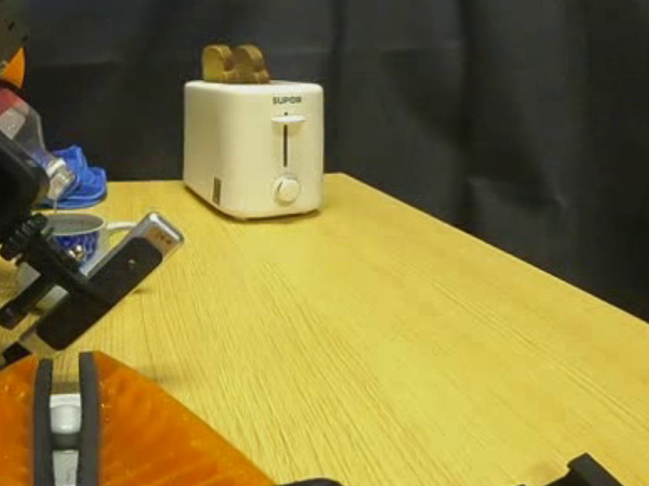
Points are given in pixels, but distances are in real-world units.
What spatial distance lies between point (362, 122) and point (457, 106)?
16.1 centimetres

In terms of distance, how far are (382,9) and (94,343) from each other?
71.9 centimetres

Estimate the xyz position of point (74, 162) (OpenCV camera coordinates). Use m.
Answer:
(-0.332, -0.119, 0.650)

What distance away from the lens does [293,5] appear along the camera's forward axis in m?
0.760

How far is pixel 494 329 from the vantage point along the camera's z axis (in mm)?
366

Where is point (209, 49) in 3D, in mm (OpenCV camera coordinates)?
(-134, -275, 623)

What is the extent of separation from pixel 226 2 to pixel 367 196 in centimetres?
37.7

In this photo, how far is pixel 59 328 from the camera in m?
0.215

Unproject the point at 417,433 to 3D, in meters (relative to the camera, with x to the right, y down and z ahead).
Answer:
(0.057, 0.107, 0.257)

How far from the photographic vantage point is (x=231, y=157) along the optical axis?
22.38 inches

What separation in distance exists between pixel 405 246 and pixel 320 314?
180 mm

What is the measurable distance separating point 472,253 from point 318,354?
0.247m

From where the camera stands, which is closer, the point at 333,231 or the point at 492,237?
the point at 333,231

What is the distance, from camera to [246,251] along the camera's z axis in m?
0.507

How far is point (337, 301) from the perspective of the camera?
1.345 ft

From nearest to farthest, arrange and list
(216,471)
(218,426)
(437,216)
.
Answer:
(216,471) → (218,426) → (437,216)

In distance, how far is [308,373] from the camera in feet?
1.015

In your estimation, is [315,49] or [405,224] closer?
[405,224]

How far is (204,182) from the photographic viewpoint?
2.100 feet

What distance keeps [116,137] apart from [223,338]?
1.638ft

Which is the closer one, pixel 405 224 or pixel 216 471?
pixel 216 471

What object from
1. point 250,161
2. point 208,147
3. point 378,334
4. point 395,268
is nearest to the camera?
point 378,334

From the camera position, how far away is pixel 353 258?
1.650 ft
